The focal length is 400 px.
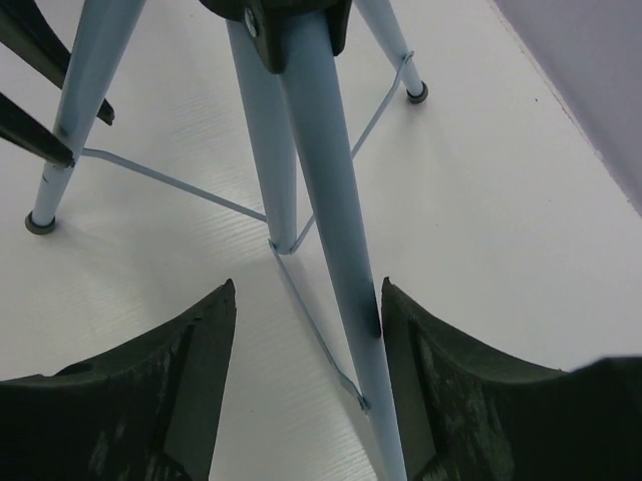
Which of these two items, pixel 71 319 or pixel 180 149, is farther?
pixel 180 149

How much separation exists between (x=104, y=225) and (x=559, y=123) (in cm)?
42.8

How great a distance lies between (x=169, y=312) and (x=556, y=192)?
352 mm

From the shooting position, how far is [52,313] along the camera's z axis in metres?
0.301

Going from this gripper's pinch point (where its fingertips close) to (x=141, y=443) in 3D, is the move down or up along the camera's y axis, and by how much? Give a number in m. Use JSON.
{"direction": "down", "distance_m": 0.017}

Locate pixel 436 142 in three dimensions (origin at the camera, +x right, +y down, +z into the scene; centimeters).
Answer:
(10.6, -9.3, 36.7)

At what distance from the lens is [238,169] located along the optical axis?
1.139ft

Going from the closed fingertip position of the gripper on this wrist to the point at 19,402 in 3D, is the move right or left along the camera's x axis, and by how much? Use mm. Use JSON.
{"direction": "left", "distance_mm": 28}

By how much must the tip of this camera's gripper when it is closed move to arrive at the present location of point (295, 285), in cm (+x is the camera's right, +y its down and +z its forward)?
(-1.7, 1.5, 16.9)

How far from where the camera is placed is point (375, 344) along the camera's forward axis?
15.5cm

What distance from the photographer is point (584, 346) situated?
315mm

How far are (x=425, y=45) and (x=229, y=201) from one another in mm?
260

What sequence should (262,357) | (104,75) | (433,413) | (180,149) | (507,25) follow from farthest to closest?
(507,25), (180,149), (262,357), (104,75), (433,413)

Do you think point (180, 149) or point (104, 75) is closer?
point (104, 75)

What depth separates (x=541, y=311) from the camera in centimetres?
32.2

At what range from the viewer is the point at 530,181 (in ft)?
1.179

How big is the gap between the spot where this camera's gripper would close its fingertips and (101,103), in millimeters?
119

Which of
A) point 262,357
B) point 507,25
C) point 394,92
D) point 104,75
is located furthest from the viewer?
point 507,25

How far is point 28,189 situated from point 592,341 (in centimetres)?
48.6

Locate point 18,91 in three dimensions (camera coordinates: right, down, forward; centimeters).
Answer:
(-28.1, -13.9, 35.8)

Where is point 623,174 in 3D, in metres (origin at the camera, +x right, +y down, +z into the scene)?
(0.279, -0.063, 0.362)

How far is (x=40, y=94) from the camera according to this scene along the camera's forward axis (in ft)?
1.178

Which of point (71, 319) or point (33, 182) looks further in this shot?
point (33, 182)

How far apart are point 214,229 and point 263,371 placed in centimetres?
12.1

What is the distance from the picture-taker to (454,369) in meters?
0.072

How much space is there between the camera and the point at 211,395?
114 mm

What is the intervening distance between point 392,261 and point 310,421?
14.0 cm
